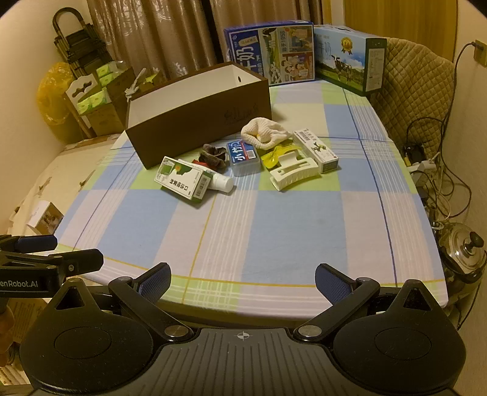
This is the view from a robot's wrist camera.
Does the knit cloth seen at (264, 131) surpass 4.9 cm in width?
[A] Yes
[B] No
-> A
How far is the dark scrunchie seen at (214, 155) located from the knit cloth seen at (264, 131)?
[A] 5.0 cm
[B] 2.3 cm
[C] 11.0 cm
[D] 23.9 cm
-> C
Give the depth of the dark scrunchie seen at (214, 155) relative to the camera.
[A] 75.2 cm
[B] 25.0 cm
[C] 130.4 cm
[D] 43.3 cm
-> D
